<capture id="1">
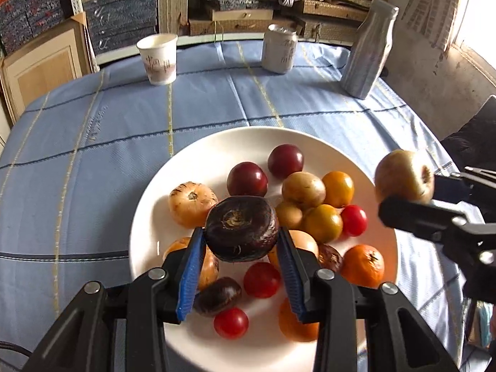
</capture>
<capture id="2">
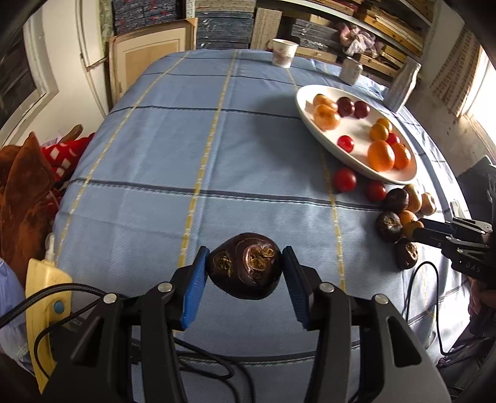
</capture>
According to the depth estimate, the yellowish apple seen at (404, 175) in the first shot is 9.4 centimetres from the camera.
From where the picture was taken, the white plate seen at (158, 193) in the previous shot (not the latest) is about 19.5 centimetres away.
